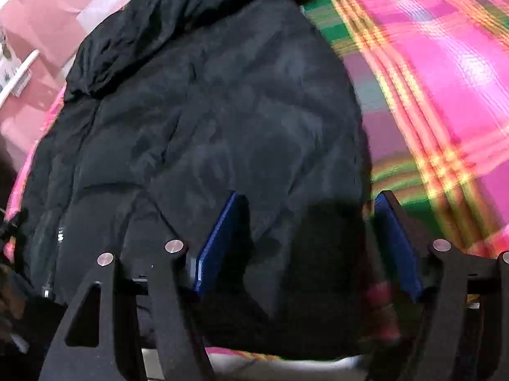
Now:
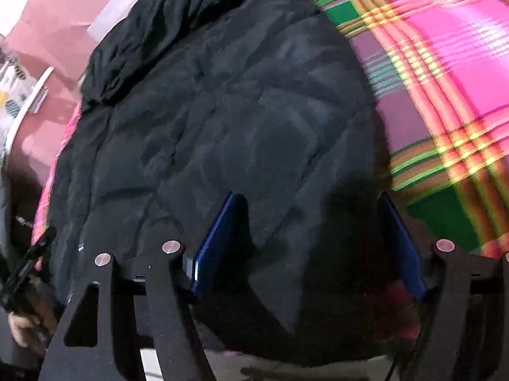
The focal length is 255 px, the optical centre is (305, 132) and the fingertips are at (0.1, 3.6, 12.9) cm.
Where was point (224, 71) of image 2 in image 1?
[219, 77]
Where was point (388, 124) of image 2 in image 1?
[372, 141]
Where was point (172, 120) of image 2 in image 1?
[165, 119]
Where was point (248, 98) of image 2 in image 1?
[244, 104]
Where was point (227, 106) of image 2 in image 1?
[222, 110]
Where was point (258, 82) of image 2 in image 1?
[254, 90]
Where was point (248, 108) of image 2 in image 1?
[244, 114]
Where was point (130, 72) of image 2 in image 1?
[122, 66]
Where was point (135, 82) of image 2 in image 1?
[125, 77]
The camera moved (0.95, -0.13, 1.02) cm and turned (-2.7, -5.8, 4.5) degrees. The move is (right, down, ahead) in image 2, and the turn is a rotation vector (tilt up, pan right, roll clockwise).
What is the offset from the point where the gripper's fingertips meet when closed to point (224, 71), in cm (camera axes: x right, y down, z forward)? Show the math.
Match in image 1: (219, 77)
Lens distortion: small
With the camera's turn undone = (219, 77) rotated by (2.7, 5.8, -4.5) degrees = (242, 72)
Parallax in x = 242 - 224 = 18 px
Pixels from centre = 242 - 305 = -63 px
Depth = (focal length * move right - pixels from centre * move ahead) / parallax = (255 * 0.95 - (-63) * 1.02) / 18 = (242.25 - (-64.26)) / 18 = 306.51 / 18 = 17.0 cm
Right of the camera ≈ -5.7 cm
Down from the camera ≈ -4.3 cm
From the fingertips = (right, down, depth) - fingertips = (-5.7, -4.3, 17.0) - (0.1, 3.6, 12.9) = (-5.8, -7.9, 4.1) cm
Would closing now pinch that exact spot? no
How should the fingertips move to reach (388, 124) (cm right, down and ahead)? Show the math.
Match in image 1: (372, 141)
Lens distortion: too large to triangulate
Estimated depth ≈ 13.6 cm
Right of the camera ≈ 4.6 cm
Down from the camera ≈ -0.4 cm
From the fingertips = (right, down, depth) - fingertips = (4.6, -0.4, 13.6) - (0.1, 3.6, 12.9) = (4.5, -4.0, 0.7) cm
Would closing now pinch that exact spot? no
